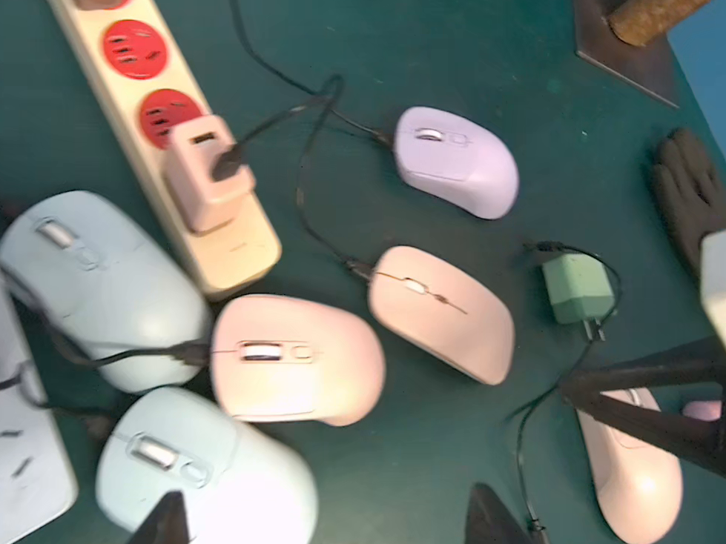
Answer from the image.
Question: In a horizontally flipped copy of this photo, is the flat pink mouse seen at [445, 311] to the left or right of the green charger? Answer in JSON.
Answer: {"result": "right"}

Question: To move the cream power strip farther from the middle of the picture, which way would it have to go, left or right? Answer in JSON.
Answer: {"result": "left"}

Question: Which sideways direction, right or left, would bring the gripper nearer to the flat pink mouse seen at [445, 311] as the camera sees it? Answer in JSON.
Answer: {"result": "right"}

Question: From the camera's view, the space between the cream power strip and the lilac mouse seen at [460, 161] lies on which side of the cream power strip, right or left? Answer in JSON.
Answer: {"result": "right"}

Question: If the green charger is tapped gently on its right side as the camera sees it, so it shifts a bit, are the lilac mouse seen at [460, 161] and the green charger closer together or further apart afterwards? Answer in JSON.
Answer: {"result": "closer together"}

